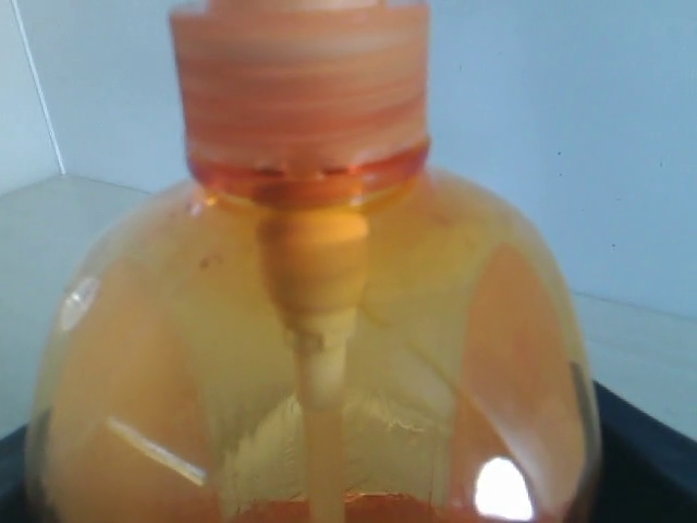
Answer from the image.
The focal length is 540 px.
Does the spot at pixel 135,143 appear deeper in the image than the spot at pixel 579,192? Format: JSON
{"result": true}
Compare the spot at pixel 184,110 with the spot at pixel 432,77: which one is closer to the camera? Format: JSON
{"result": "spot at pixel 432,77"}
Distance of the spot at pixel 45,57 from the lens (cm)? Format: JSON
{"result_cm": 68.1}
I'd like the distance from the camera to the spot at pixel 600,467. In cm, please. Format: JSON
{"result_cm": 7.4}
